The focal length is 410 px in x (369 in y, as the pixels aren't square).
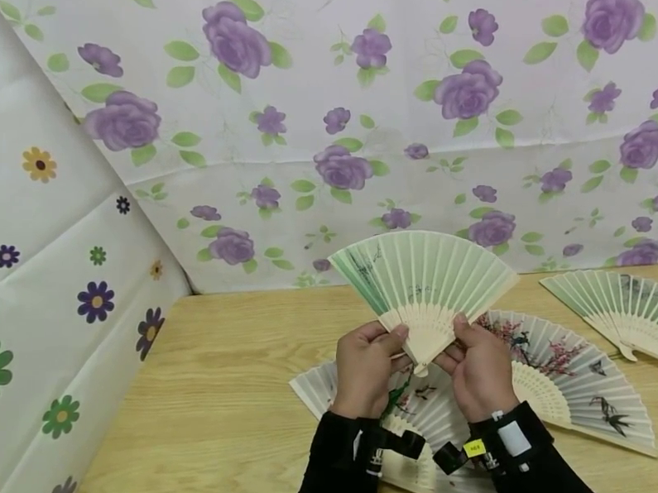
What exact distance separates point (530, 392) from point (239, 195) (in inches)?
21.44

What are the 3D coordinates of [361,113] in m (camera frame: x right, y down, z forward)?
(0.045, -0.199, 0.553)

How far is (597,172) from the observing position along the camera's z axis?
55.9 cm

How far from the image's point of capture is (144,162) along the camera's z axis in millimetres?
620

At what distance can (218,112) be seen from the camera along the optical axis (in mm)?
594

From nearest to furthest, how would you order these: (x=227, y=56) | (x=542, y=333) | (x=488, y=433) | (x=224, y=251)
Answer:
(x=488, y=433) → (x=227, y=56) → (x=542, y=333) → (x=224, y=251)

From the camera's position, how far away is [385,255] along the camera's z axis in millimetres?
515

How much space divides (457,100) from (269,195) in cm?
32.4

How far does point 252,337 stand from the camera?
71.5cm

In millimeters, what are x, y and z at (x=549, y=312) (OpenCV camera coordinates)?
(374, 126, 636)

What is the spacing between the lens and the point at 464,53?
481 mm

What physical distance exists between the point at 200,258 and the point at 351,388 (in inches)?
16.87

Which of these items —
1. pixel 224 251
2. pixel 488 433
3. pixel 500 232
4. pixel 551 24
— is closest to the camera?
pixel 488 433

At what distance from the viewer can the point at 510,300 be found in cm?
68.1

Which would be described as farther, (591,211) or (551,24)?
(591,211)

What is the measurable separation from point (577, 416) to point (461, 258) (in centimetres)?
28.2

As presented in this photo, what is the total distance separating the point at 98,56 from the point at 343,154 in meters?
0.300

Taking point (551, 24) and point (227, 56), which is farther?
point (227, 56)

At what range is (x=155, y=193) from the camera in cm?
65.3

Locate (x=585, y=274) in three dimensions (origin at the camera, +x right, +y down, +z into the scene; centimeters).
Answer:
(47.1, 5.8, 67.9)

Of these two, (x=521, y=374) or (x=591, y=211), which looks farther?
(x=591, y=211)

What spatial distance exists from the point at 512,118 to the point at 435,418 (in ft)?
1.545

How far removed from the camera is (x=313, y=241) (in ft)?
2.348
